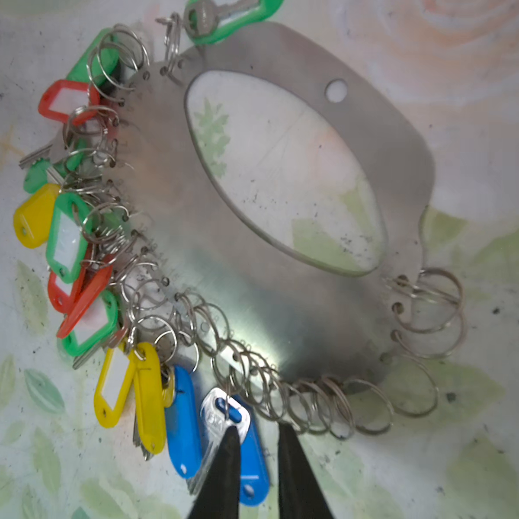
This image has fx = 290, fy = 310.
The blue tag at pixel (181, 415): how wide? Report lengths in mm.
~16 mm

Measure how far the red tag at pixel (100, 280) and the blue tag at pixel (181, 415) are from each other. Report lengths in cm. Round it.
~7 cm

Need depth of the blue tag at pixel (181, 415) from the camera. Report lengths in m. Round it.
~0.14 m

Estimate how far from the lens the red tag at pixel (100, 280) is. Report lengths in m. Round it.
~0.15 m

